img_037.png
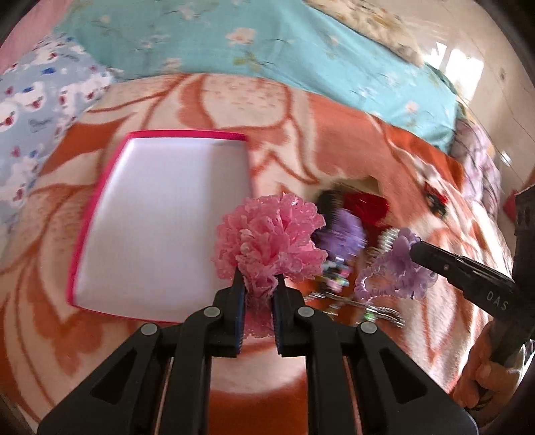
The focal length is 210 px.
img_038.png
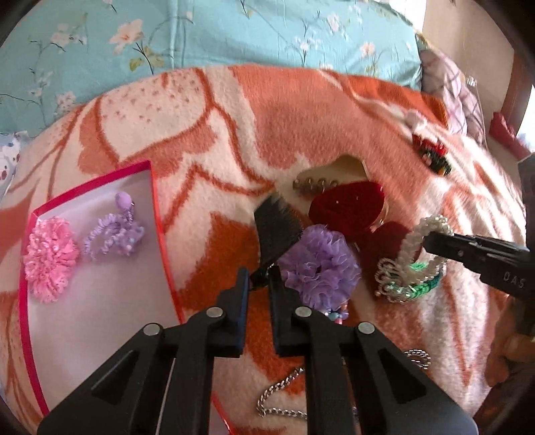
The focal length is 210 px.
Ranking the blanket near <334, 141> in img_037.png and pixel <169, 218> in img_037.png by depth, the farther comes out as the blanket near <334, 141> in img_037.png.
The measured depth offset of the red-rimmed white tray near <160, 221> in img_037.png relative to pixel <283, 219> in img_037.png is 114mm.
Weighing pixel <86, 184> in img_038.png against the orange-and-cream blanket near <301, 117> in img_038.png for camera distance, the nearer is pixel <86, 184> in img_038.png.
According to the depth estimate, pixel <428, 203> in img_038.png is 221mm from the camera.
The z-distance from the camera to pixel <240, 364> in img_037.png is 160mm.
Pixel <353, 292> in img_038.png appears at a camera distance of 178mm.
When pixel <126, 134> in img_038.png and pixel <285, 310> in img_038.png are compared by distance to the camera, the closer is pixel <285, 310> in img_038.png.
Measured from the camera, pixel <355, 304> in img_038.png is 171mm away.
